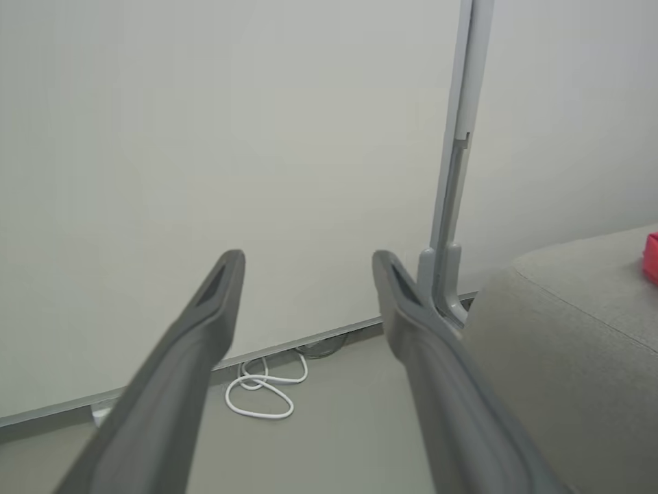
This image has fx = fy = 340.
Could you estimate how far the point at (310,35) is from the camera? Approx. 517 mm.
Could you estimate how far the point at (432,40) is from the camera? Approx. 600 mm.
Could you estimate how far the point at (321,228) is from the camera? Approx. 666 mm.
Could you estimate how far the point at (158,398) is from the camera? Approx. 61 mm.
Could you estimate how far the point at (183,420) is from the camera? Approx. 63 mm.
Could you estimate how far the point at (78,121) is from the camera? Approx. 442 mm.
